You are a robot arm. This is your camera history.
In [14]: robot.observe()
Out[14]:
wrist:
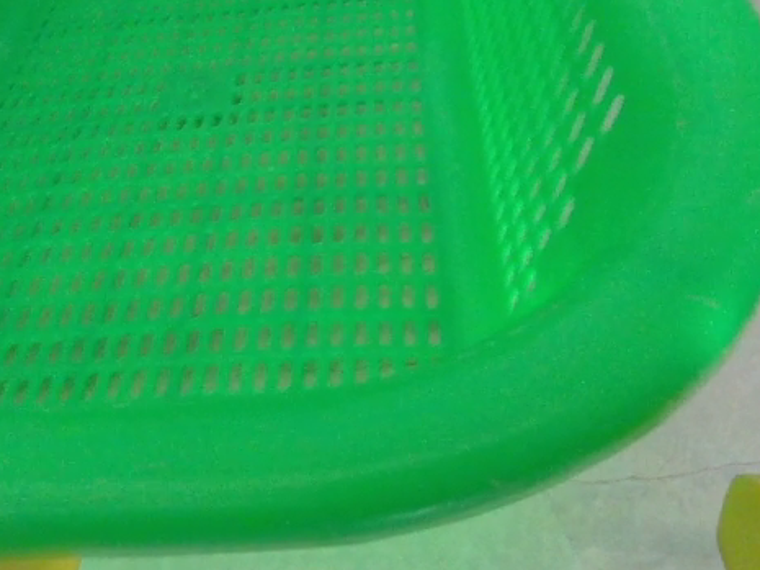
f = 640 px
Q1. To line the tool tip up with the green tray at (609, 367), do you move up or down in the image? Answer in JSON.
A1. {"answer": "up"}

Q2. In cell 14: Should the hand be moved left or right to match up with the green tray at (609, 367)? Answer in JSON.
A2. {"answer": "right"}

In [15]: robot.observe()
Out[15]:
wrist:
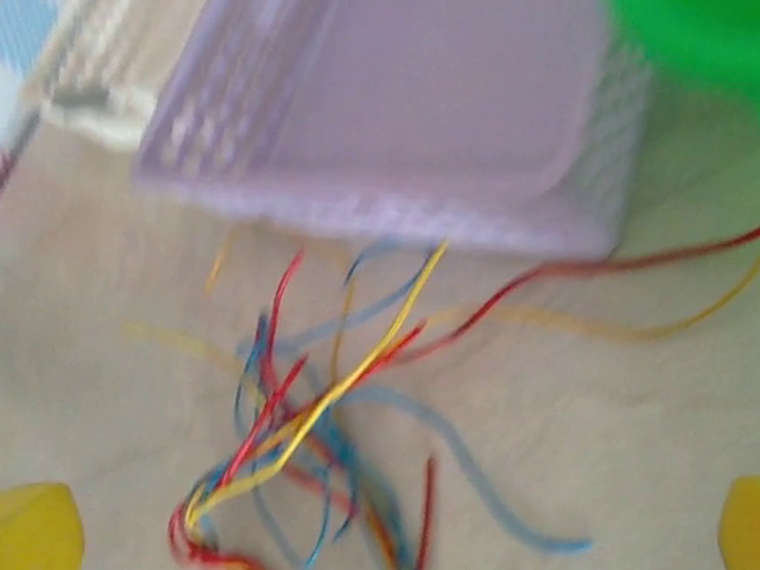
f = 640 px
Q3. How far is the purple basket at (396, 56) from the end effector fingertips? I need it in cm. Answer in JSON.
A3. {"answer_cm": 34.1}

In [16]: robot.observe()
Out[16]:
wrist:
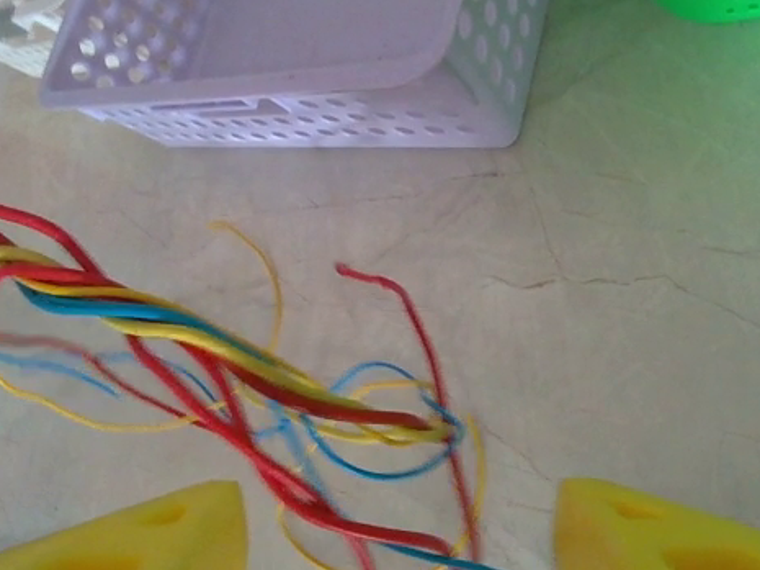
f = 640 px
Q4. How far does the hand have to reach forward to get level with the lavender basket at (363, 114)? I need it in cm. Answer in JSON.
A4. {"answer_cm": 19.7}

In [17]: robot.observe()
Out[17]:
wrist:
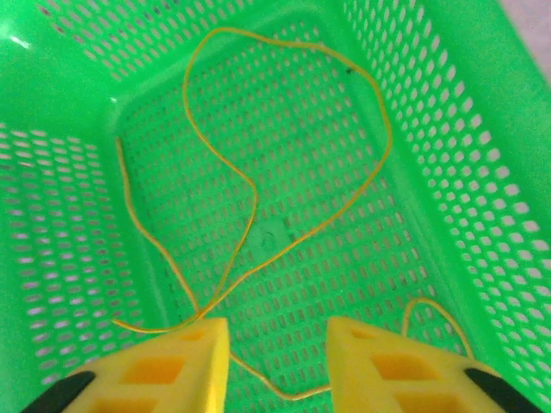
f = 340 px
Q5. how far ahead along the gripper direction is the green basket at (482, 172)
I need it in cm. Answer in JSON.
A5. {"answer_cm": 6.2}

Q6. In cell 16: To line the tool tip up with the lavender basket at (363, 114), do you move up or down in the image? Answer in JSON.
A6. {"answer": "up"}

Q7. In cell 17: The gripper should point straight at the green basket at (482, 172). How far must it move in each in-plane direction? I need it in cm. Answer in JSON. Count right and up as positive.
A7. {"right_cm": 8.4, "up_cm": 2.5}

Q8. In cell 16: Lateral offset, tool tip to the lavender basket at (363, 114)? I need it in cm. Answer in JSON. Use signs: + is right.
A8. {"right_cm": -1.2}

